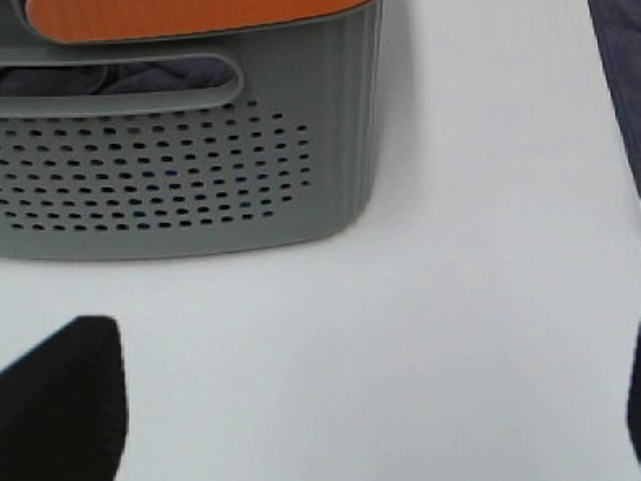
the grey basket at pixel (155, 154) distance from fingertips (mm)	258
